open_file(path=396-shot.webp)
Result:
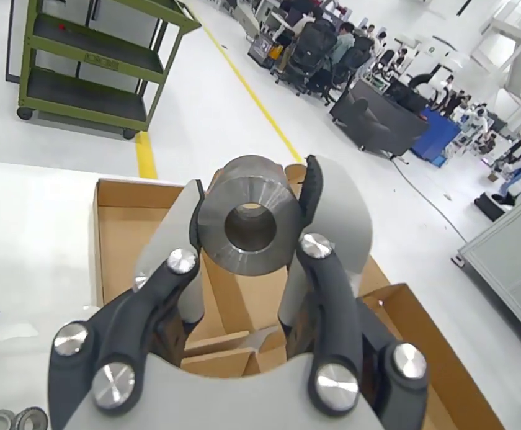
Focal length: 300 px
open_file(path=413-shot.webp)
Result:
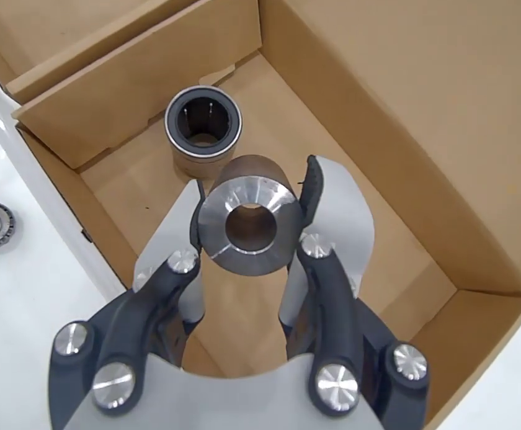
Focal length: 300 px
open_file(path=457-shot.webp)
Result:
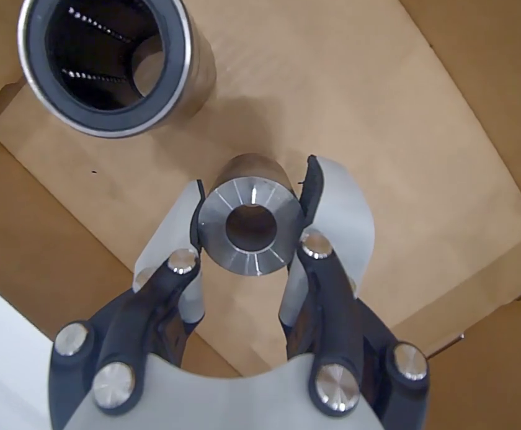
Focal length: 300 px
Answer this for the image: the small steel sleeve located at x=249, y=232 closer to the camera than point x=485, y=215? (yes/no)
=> Yes.
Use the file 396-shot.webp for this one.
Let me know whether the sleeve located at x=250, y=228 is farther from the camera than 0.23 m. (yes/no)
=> No.
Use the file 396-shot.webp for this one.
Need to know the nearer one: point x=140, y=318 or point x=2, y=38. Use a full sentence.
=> Of point x=140, y=318 and point x=2, y=38, the one in front from the camera's view is point x=140, y=318.
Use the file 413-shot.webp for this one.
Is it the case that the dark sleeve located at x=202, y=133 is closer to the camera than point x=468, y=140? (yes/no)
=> No.
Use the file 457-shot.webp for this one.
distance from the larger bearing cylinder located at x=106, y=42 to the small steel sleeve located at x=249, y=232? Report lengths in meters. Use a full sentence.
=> From the larger bearing cylinder located at x=106, y=42 to the small steel sleeve located at x=249, y=232 it is 0.09 m.
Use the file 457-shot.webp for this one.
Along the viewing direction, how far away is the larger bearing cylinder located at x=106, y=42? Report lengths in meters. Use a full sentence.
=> In camera coordinates, the larger bearing cylinder located at x=106, y=42 has a depth of 0.10 m.
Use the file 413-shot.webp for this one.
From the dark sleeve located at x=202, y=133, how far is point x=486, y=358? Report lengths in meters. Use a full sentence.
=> From the dark sleeve located at x=202, y=133 to point x=486, y=358 it is 0.25 m.
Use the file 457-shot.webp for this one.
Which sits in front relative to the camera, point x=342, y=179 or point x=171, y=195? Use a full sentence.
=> Between point x=171, y=195 and point x=342, y=179, the nearer to the camera turns out to be point x=342, y=179.
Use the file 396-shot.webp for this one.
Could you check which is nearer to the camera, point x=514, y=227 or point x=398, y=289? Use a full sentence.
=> Checking point x=514, y=227 against point x=398, y=289, the one with less depth is point x=398, y=289.
